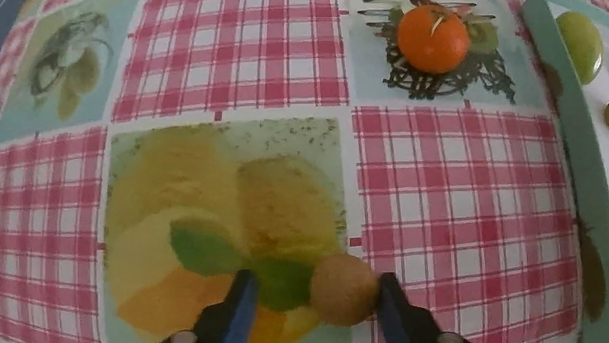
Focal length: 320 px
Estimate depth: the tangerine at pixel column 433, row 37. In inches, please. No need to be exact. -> Around 5 in.
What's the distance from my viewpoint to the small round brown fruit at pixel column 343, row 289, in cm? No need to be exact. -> Around 11 cm.
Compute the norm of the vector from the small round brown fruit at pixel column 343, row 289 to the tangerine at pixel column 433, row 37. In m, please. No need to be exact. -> Around 0.11 m.
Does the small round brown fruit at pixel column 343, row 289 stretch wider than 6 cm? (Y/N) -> N.
